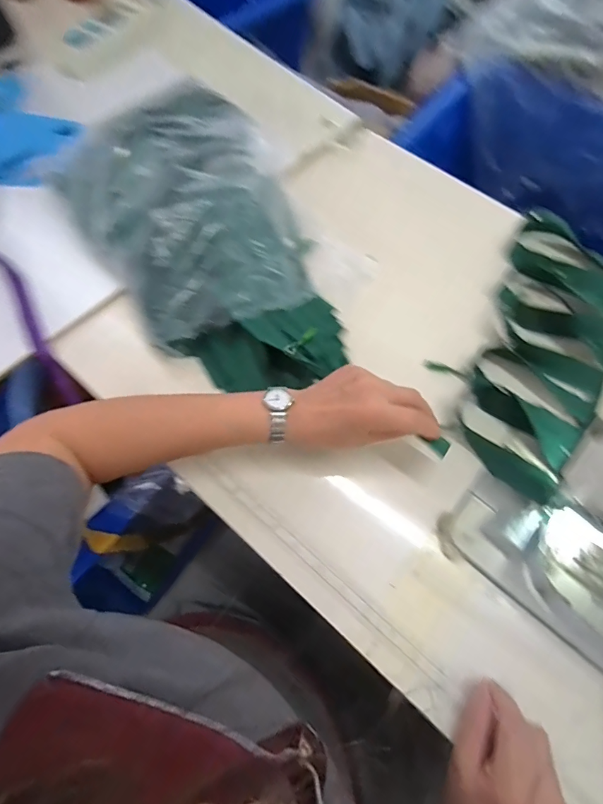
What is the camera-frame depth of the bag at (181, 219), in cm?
46.3
